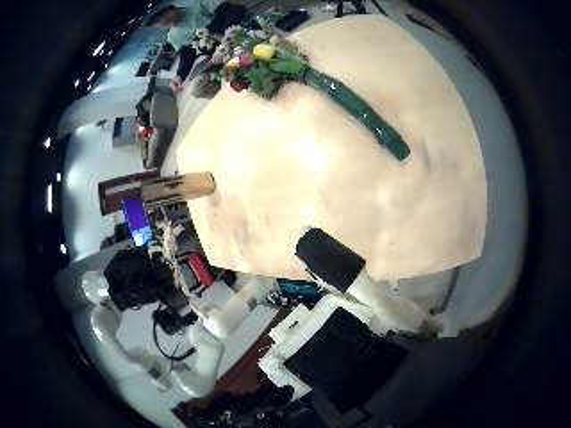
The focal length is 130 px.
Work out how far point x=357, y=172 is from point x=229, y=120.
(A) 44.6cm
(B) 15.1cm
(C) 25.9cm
A

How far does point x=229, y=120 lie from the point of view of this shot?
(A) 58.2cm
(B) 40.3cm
B

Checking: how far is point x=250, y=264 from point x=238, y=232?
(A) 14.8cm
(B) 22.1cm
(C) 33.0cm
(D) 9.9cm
A

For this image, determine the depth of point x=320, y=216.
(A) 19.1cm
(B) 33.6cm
B

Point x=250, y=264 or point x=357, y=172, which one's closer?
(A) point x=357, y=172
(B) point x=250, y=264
A

